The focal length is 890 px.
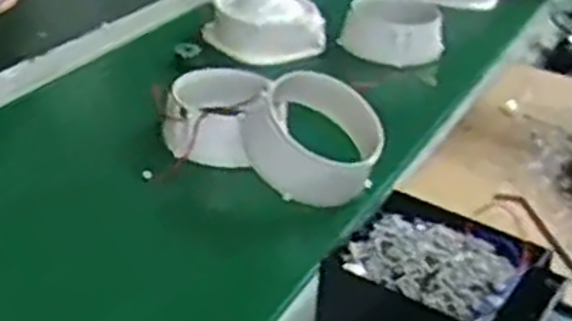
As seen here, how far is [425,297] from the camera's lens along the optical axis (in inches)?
24.15

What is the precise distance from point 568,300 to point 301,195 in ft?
0.752

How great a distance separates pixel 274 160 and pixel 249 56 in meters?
0.346

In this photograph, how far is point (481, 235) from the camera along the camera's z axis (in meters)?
0.672

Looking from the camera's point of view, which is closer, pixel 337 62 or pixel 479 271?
pixel 479 271

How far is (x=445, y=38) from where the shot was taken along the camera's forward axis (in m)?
1.197

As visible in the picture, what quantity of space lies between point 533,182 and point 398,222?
23.7 centimetres

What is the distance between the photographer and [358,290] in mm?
619

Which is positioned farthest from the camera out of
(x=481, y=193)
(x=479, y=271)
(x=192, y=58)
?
(x=192, y=58)

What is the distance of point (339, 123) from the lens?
0.890 metres

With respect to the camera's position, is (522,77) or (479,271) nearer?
(479,271)

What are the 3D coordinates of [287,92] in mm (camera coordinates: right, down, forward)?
(1, -68, 893)

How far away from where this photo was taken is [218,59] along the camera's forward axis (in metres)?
1.073

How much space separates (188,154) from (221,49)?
0.943 feet

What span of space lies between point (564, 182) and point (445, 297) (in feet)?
1.084

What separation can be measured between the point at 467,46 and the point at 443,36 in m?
0.037

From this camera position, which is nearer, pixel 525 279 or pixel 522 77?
pixel 525 279

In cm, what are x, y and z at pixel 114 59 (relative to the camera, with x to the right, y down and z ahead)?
(-21.4, -12.6, 108.7)

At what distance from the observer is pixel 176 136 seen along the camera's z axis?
0.872m

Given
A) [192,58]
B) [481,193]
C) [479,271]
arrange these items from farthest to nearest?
[192,58] → [481,193] → [479,271]

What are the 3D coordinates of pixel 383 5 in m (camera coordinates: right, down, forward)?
(0.122, -0.196, 1.123)

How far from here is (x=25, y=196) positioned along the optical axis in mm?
1012

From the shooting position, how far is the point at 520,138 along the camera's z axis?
97.0cm
